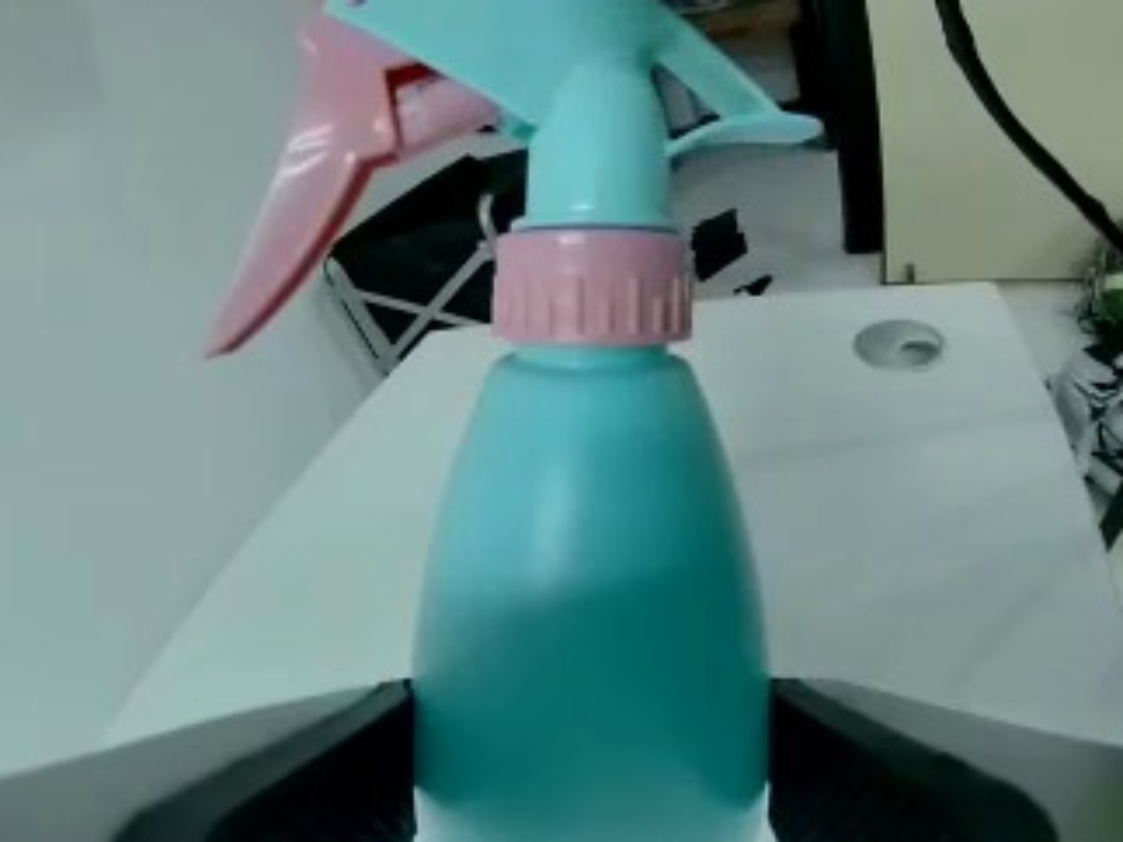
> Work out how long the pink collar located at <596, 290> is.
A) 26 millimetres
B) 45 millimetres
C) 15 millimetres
A
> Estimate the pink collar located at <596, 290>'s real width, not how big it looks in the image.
15 millimetres
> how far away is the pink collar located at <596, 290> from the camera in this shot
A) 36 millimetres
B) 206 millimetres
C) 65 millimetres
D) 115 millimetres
C
